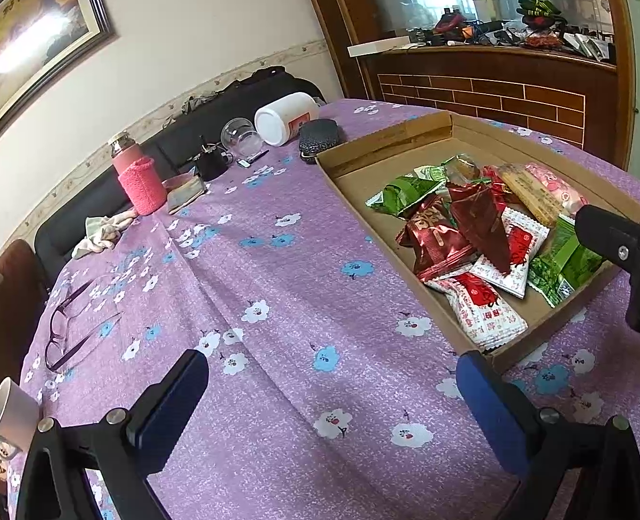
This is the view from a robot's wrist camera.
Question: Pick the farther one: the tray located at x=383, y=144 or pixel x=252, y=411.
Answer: tray located at x=383, y=144

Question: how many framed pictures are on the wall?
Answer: There is one, partly visible at the top left.

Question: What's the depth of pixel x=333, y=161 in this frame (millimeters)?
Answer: 348

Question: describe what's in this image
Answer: A table with a purple floral cloth holds a shallow cardboard box of wrapped snacks, with glasses, a mug and assorted small items on the left, and black gripper jaws at the edges.

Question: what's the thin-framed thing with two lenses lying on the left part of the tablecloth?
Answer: a pair of eyeglasses

